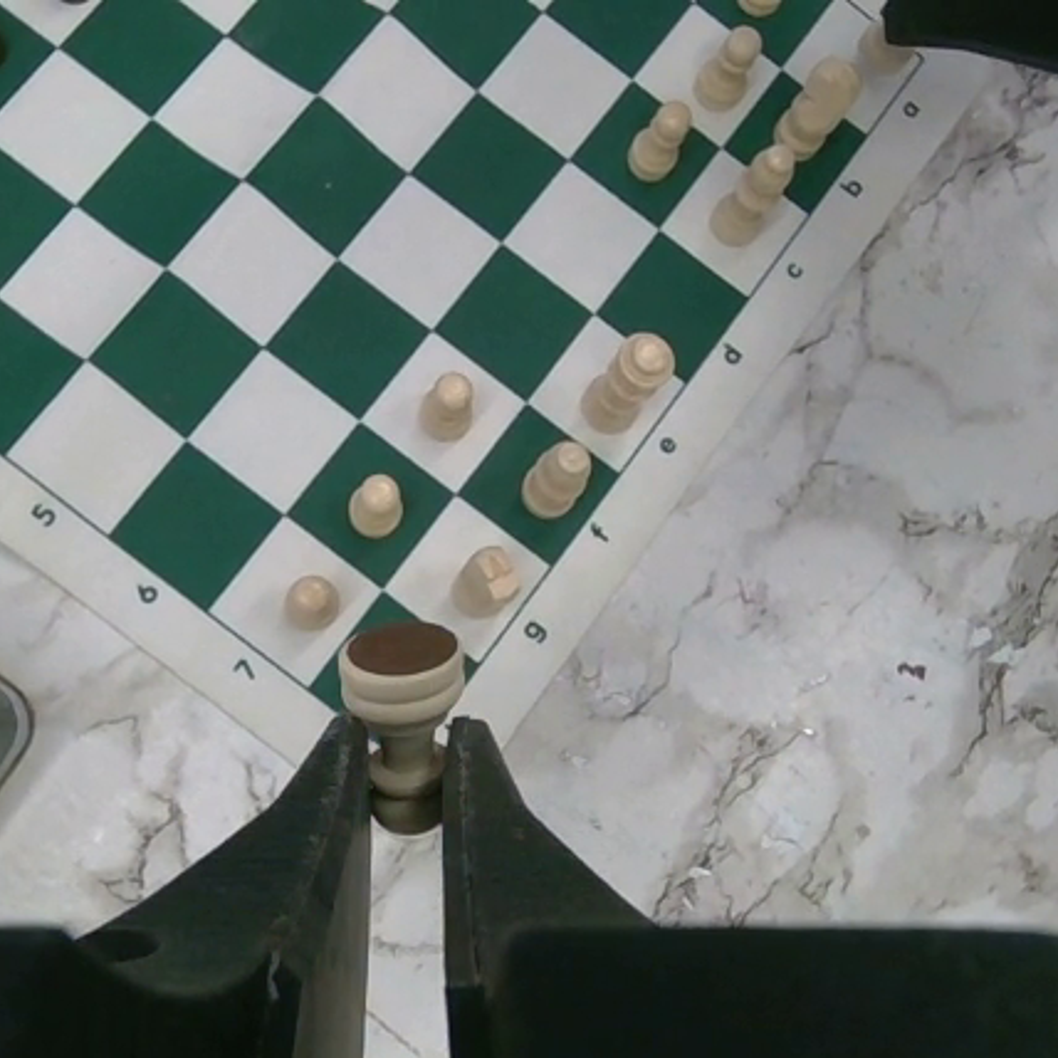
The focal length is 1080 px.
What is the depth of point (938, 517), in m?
0.346
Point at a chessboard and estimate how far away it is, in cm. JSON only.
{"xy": [248, 211], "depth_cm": 33.1}
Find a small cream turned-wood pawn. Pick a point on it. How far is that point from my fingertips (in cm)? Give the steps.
Where the fingertips would meet: at (413, 741), depth: about 14.9 cm
Small cream turned-wood pawn: at (653, 149), depth: about 33.8 cm
Ahead = object depth - fingertip depth = 33.8 - 14.9 = 18.9 cm
Right of the fingertips: about 6.7 cm
Down from the fingertips: about -16.3 cm
Distance = sqrt(ahead^2 + right^2 + down^2) = sqrt(18.9^2 + 6.7^2 + (-16.3)^2) = 25.8 cm
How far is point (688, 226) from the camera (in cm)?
34.7
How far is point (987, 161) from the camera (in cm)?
36.4
